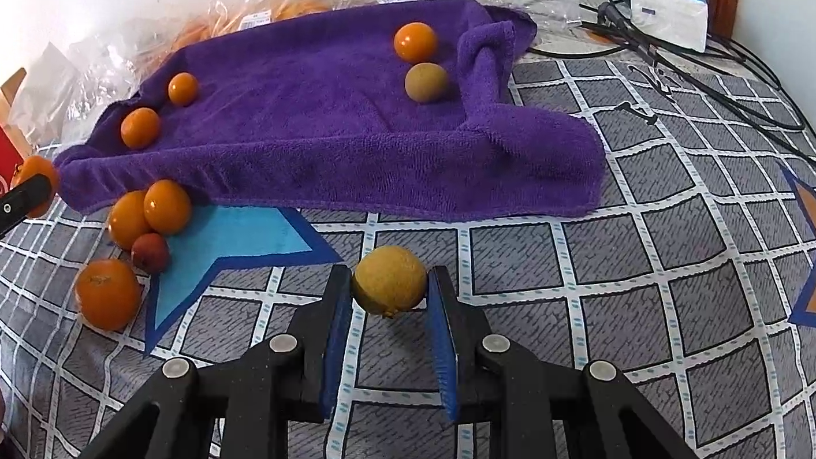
Moving the yellow fruit at (390, 278) toward the purple towel at (303, 114): up or down, as seen in the picture?
Options: down | up
-> up
Horizontally in the photo, is the path from the glossy orange fruit at (108, 288) to the purple towel at (303, 114) to the right or to the left?
Options: left | right
-> right
Does the yellow fruit at (390, 278) have a width above 5.5 cm?
Options: No | Yes
-> No
Across the image, toward the glossy orange fruit at (108, 288), which way does the yellow fruit at (390, 278) need to go? Left or right?
Options: left | right
-> left
Which vertical direction in the frame gets the purple towel at (303, 114) over to the glossy orange fruit at (108, 288)?
Options: up | down
-> down
So to get the glossy orange fruit at (108, 288) to the purple towel at (303, 114), are we moving it closer to the camera or farther from the camera?
Options: farther | closer
-> farther
Thinking about the purple towel at (303, 114), would the yellow fruit at (390, 278) need to go farther away from the camera or closer to the camera to end up in the same spot?
Options: farther | closer
-> farther
